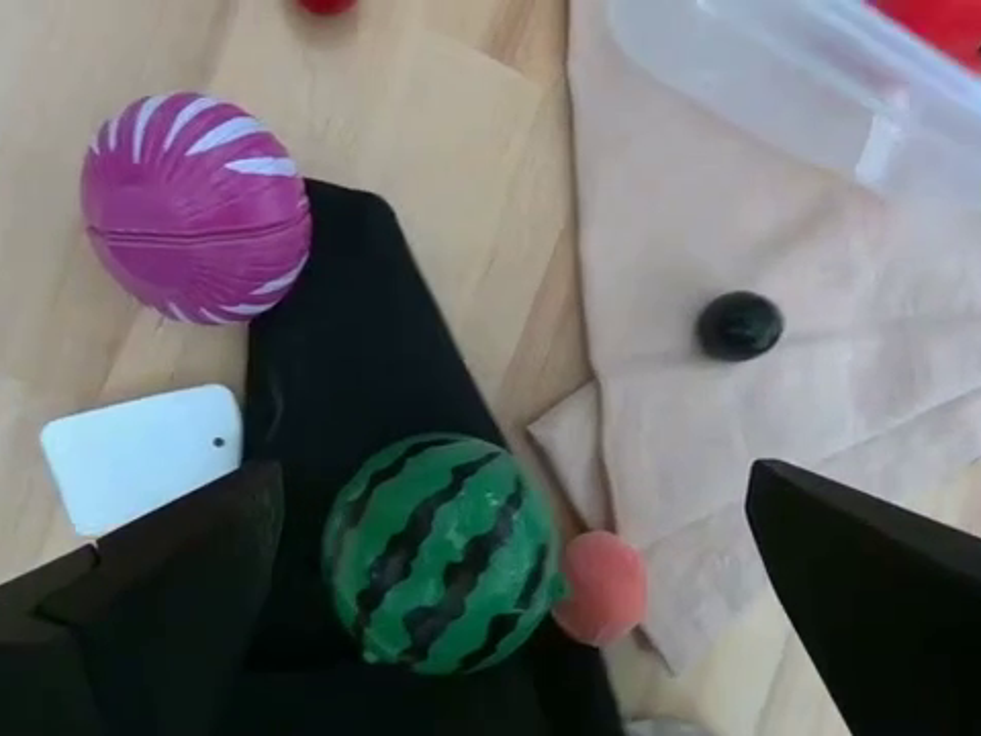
What's the distance from the claw tips to the green striped fruit seen at [438, 553]?
a) 5.3cm
b) 3.0cm
c) 16.9cm
d) 9.4cm
a
